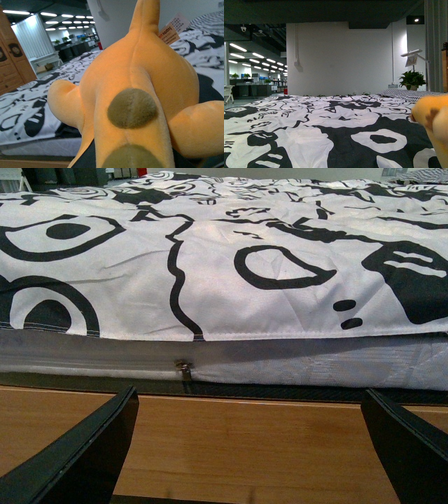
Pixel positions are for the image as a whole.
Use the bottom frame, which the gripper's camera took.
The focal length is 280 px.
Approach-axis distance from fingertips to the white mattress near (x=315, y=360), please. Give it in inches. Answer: About 4 inches.
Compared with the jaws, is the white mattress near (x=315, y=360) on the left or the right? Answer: Right, judging by the image.
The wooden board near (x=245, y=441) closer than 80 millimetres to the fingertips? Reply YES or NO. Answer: NO
